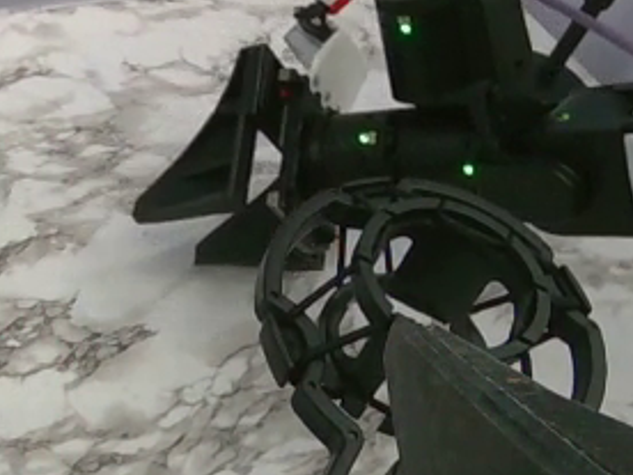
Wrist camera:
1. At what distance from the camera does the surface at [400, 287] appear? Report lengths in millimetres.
273 millimeters
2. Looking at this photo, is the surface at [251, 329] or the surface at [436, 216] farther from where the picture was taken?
the surface at [251, 329]
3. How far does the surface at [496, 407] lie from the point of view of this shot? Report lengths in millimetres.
109 millimeters
